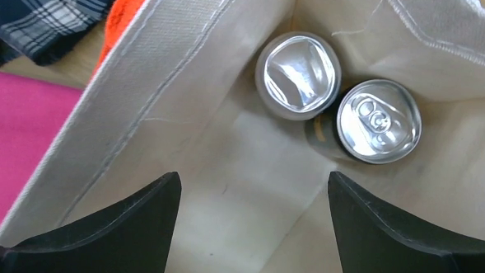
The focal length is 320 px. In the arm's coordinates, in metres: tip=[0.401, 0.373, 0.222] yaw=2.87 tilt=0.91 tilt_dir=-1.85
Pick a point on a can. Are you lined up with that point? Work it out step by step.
Can: pixel (374, 125)
Where the gripper would land if lowered straight down: (256, 162)
Offset right in the image ≈ 0.076 m
Offset up in the image ≈ 0.028 m
Image right, in the arm's axes = (cos(yaw), sin(yaw)) = (cos(2.87), sin(2.87)) = (-0.963, 0.268)
Image up, in the arm's axes = (-sin(yaw), cos(yaw)) = (-0.268, -0.963)
Move = offset right × image right + offset up × image up = 0.076 × (-0.963, 0.268) + 0.028 × (-0.268, -0.963) = (-0.081, -0.007) m
Goal = tip + move = (0.401, 0.373) + (-0.081, -0.007) = (0.320, 0.366) m
Length of the move = √((-0.081)² + (-0.007)²) = 0.081 m
Lined up (within 0.02 m)? 0.081 ≥ 0.02, so no
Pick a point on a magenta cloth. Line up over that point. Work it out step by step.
Magenta cloth: pixel (35, 107)
Where the gripper would land if lowered straight down: (256, 162)
Offset right in the image ≈ -0.217 m
Offset up in the image ≈ 0.057 m
Image right, in the arm's axes = (cos(yaw), sin(yaw)) = (cos(2.87), sin(2.87)) = (-0.963, 0.268)
Image up, in the arm's axes = (-sin(yaw), cos(yaw)) = (-0.268, -0.963)
Move = offset right × image right + offset up × image up = -0.217 × (-0.963, 0.268) + 0.057 × (-0.268, -0.963) = (0.194, -0.113) m
Goal = tip + move = (0.401, 0.373) + (0.194, -0.113) = (0.595, 0.260) m
Length of the move = √(0.194² + (-0.113)²) = 0.225 m
Lined up before the move (within 0.02 m)? 0.225 ≥ 0.02, so no
